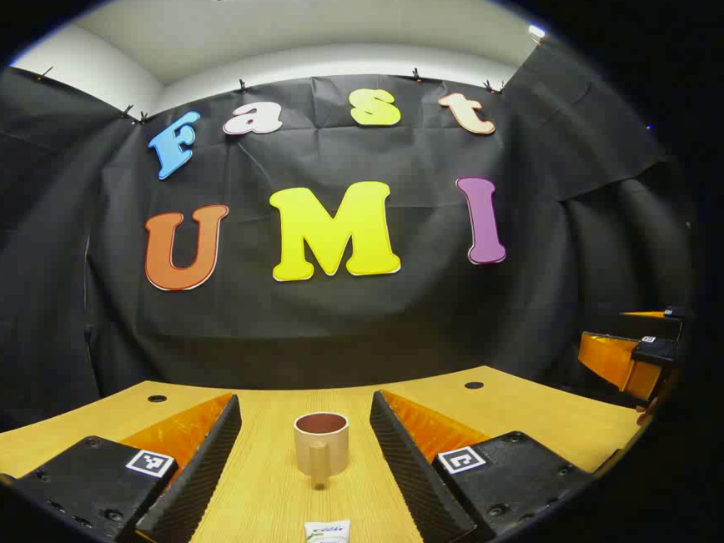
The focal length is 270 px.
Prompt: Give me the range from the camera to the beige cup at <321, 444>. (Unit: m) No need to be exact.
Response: Approx. 0.23 meters

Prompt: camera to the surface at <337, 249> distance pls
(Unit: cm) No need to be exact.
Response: Approx. 70 centimeters

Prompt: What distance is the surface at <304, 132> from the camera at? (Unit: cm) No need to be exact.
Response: Approx. 76 centimeters

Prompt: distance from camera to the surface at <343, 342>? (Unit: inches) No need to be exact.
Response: Approx. 26 inches

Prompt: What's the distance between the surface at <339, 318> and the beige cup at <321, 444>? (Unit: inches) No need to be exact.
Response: Approx. 18 inches

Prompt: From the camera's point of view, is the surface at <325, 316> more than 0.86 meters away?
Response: Nope

